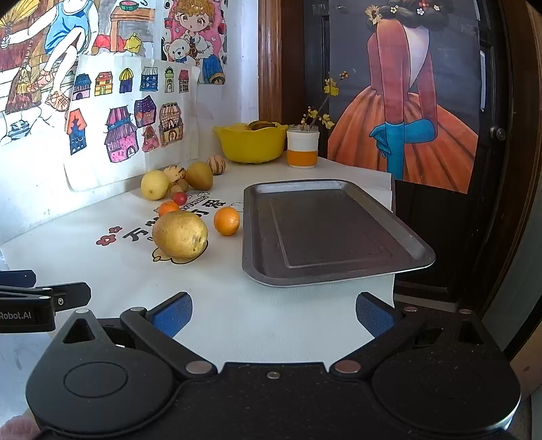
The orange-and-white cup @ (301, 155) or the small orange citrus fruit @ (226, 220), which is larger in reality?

The orange-and-white cup

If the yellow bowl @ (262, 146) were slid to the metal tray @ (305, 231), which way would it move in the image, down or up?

Down

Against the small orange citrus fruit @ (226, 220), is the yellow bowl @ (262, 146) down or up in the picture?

Up

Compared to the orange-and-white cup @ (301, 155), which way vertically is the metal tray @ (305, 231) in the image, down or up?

Down

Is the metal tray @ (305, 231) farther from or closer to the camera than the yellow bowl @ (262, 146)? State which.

Closer

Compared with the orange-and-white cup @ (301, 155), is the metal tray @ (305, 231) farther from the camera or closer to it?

Closer

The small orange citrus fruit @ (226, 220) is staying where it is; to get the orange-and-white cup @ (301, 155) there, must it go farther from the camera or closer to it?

Closer

